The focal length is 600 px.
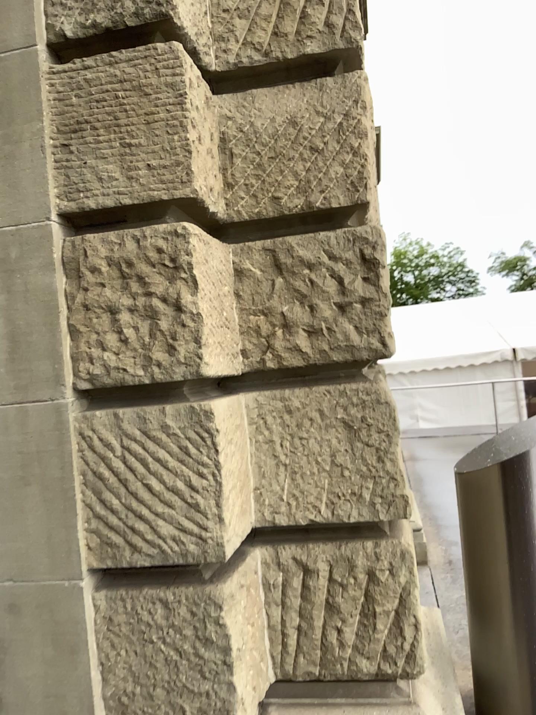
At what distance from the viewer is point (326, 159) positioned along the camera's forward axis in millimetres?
1933

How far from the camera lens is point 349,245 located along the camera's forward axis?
6.36ft

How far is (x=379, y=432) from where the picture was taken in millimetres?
1915

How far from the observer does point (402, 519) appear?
6.25 feet

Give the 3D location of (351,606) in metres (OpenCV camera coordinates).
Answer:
(0.26, 0.80, 1.91)

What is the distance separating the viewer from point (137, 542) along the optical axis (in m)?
1.68

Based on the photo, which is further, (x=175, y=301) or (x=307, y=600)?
(x=307, y=600)

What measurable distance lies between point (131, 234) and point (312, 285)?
1.97 feet

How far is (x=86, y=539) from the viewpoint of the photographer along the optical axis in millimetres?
1701

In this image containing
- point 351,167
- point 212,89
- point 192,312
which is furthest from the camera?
point 212,89

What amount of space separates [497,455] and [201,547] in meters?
1.13

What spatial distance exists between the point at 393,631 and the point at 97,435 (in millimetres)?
1105

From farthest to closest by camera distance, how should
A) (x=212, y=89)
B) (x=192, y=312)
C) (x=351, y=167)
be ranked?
(x=212, y=89) → (x=351, y=167) → (x=192, y=312)

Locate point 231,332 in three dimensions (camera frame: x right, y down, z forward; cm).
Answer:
(-12, -7, 194)

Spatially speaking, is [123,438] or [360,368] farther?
[360,368]

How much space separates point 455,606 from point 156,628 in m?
2.51

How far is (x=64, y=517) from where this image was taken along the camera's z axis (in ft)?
5.54

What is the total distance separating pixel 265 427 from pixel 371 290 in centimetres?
57

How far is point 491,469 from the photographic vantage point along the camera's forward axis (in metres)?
2.10

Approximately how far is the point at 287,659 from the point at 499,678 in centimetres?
77

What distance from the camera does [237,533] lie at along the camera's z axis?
1819 mm

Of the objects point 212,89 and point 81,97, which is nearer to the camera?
point 81,97

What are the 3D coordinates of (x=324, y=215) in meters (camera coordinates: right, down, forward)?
(0.18, -0.47, 2.01)
